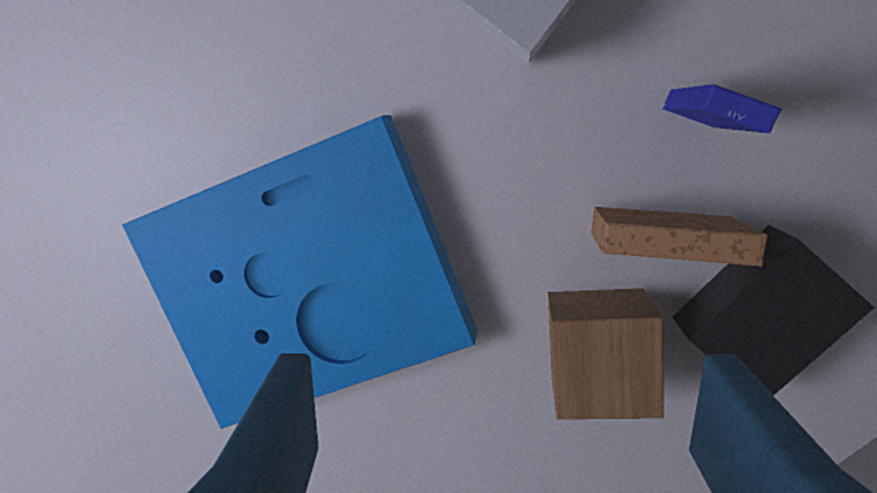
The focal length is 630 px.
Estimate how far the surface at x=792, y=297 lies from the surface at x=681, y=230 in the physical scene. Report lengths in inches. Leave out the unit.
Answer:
2
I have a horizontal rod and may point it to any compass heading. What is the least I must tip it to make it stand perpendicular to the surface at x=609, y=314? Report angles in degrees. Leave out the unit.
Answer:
2
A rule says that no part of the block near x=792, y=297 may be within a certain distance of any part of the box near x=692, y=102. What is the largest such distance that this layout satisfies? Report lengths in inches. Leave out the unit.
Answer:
2
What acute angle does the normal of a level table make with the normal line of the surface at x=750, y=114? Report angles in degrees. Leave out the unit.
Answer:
1
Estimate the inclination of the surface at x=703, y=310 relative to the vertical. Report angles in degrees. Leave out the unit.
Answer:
0
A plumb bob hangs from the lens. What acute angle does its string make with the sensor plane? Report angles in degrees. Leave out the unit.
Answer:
76
